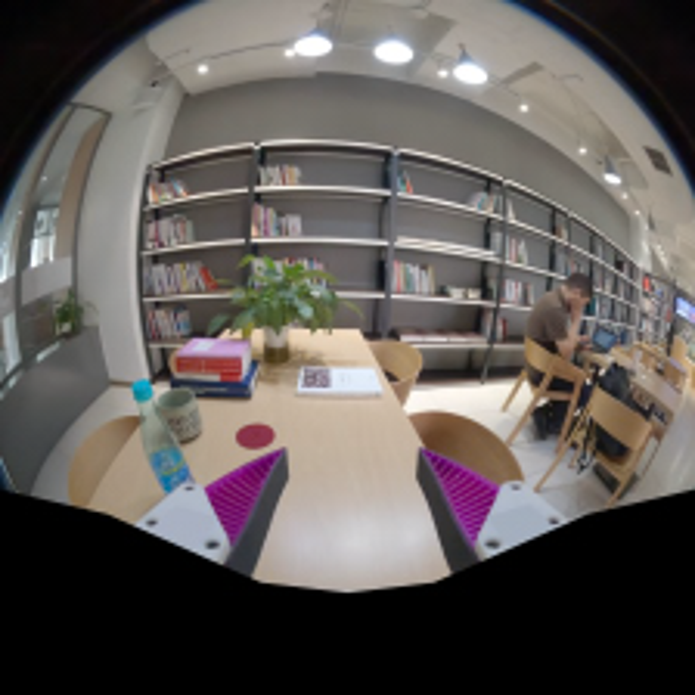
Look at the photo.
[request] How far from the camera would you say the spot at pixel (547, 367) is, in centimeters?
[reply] 134 cm.
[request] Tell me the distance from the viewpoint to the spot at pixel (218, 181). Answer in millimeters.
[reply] 1880 mm.
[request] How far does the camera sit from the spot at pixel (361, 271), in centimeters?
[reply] 231 cm.
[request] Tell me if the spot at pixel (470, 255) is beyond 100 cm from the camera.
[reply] Yes.
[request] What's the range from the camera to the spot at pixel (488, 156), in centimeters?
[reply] 200 cm.
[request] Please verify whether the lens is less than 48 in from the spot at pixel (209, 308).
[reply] No.
